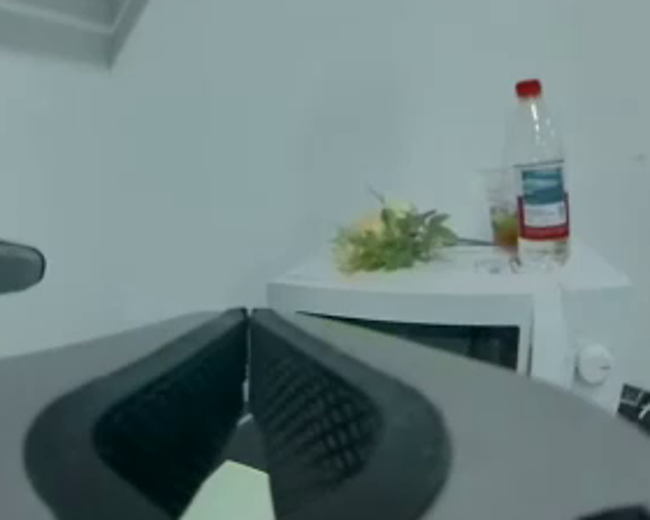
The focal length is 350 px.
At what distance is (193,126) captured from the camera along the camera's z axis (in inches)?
36.04

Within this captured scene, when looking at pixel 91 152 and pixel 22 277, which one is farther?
pixel 91 152

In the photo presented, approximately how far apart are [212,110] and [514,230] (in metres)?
0.787

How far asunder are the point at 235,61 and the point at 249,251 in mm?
522

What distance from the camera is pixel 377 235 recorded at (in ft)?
1.641

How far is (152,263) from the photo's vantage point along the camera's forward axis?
1.101 metres

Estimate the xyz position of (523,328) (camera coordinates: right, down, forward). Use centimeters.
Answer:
(21.3, 8.3, 38.6)

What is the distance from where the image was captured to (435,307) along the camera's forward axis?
42.0 cm

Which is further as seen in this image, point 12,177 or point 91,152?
point 91,152

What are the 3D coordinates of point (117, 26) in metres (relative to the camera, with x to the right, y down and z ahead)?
(-0.806, -0.872, 0.992)

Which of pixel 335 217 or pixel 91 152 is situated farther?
pixel 91 152

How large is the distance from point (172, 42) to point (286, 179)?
61.6cm

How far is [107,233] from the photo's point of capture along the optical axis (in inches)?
45.71

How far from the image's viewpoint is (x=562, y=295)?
361 millimetres

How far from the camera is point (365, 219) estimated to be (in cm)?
52.8

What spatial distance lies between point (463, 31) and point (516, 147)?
35.7 cm

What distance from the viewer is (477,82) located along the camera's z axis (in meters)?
0.620

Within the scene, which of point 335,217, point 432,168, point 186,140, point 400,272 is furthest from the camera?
point 186,140

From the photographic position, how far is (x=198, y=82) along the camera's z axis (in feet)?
2.877

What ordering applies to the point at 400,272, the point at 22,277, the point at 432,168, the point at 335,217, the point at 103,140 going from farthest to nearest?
1. the point at 103,140
2. the point at 335,217
3. the point at 432,168
4. the point at 400,272
5. the point at 22,277

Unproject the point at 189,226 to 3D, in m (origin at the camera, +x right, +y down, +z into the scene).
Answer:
(-0.398, -0.085, 0.997)

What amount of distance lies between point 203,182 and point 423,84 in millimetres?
641

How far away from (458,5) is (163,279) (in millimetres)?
1115
